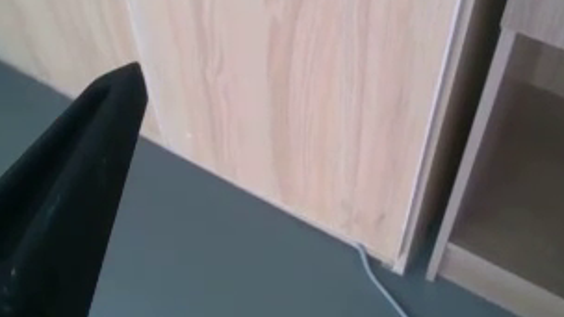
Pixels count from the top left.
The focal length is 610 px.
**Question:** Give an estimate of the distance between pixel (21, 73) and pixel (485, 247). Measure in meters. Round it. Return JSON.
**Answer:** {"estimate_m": 0.97}

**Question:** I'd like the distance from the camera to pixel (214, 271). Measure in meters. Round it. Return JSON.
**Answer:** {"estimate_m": 1.01}

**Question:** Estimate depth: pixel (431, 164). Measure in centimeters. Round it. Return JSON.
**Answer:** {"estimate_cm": 73}

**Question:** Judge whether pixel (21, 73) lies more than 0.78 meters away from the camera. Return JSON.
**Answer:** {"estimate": true}

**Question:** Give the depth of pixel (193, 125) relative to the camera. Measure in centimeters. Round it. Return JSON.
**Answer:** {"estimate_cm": 94}

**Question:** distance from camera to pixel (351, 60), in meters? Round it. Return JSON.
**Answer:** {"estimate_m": 0.66}

